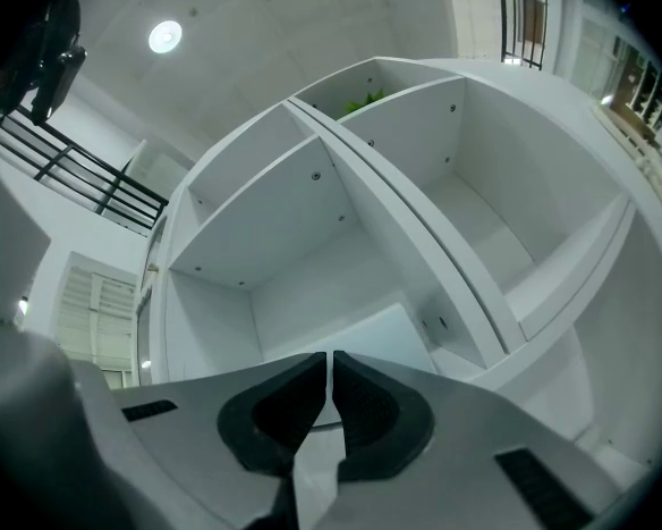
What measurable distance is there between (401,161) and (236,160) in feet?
1.506

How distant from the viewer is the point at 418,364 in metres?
0.091

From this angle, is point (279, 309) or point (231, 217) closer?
point (231, 217)

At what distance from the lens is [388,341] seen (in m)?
0.097

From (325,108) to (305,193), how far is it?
0.334 metres

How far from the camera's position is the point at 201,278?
350mm

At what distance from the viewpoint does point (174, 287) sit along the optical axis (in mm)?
277

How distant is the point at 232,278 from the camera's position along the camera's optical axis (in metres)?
0.402

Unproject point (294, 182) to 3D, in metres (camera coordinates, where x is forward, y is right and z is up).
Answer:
(0.260, -0.059, 0.134)

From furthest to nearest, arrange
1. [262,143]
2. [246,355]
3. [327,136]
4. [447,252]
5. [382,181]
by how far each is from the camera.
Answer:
[262,143], [246,355], [327,136], [382,181], [447,252]

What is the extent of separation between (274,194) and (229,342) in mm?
330

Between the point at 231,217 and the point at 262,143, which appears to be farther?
the point at 262,143

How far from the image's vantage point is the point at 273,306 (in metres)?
0.429

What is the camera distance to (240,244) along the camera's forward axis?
1.066 feet

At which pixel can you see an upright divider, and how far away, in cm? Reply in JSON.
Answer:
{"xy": [419, 244], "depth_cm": 11.4}

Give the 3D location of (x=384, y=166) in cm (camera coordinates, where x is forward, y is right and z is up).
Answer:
(14.8, 5.2, 9.5)

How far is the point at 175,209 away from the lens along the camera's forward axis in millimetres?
364

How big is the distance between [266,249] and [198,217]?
11.26 inches
